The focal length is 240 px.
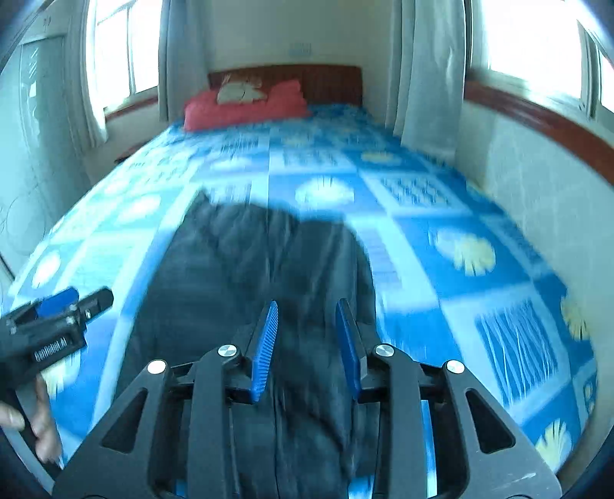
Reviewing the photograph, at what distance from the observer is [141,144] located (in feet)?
4.91

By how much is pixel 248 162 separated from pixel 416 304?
621 mm

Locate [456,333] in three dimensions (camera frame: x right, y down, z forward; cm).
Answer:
(20.2, 11.5, 25.8)

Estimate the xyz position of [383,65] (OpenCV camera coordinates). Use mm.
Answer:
(447, -1075, 1026)

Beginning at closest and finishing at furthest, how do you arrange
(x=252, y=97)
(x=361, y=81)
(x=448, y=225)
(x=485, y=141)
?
1. (x=448, y=225)
2. (x=485, y=141)
3. (x=252, y=97)
4. (x=361, y=81)

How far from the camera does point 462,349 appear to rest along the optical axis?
0.24 metres

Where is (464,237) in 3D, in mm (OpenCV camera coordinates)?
(322, -23, 407)

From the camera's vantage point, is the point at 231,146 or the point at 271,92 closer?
the point at 231,146

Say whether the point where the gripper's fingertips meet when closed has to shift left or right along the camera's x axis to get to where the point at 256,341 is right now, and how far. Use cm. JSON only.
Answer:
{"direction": "left", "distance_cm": 2.0}

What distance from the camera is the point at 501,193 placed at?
0.49m

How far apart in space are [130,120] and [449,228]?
7.766 ft

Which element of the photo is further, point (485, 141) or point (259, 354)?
point (485, 141)

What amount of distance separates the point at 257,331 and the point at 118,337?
1.027ft

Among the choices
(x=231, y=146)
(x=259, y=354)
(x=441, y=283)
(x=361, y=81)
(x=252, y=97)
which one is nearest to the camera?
(x=259, y=354)

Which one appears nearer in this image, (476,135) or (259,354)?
(259,354)

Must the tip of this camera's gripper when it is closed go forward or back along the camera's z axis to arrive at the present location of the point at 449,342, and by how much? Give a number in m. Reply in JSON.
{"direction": "forward", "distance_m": 0.121}

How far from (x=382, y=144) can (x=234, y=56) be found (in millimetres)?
1405

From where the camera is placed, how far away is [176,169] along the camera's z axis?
70.5 cm

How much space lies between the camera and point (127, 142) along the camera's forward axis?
152.3cm

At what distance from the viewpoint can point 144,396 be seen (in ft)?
0.15

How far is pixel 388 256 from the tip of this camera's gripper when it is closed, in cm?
27.8

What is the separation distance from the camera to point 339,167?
0.65 metres

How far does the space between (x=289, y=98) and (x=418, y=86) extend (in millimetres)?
987

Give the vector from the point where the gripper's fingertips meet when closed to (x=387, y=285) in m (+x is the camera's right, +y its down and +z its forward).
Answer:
(0.116, 0.018, 0.199)

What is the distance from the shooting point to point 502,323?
0.25 m

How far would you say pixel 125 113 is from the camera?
1.36 metres

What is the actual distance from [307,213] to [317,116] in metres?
1.11
